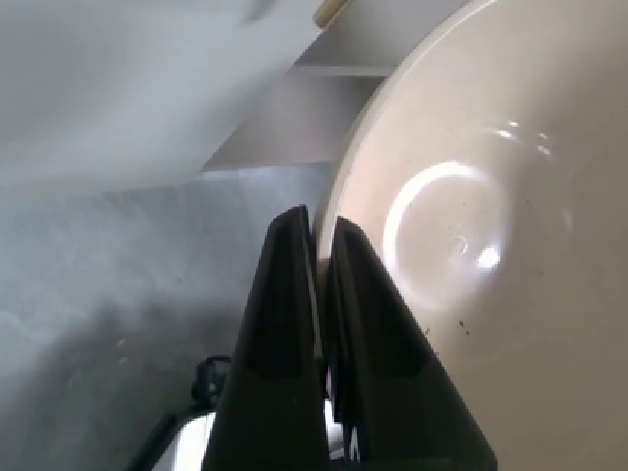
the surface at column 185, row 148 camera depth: 52.1 centimetres
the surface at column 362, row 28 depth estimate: 47.8 centimetres
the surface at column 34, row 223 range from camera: 66.9 centimetres
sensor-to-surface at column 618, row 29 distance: 13.2 centimetres
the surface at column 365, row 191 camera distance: 14.3 centimetres
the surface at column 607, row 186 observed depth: 16.4 centimetres
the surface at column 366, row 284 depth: 9.3 centimetres
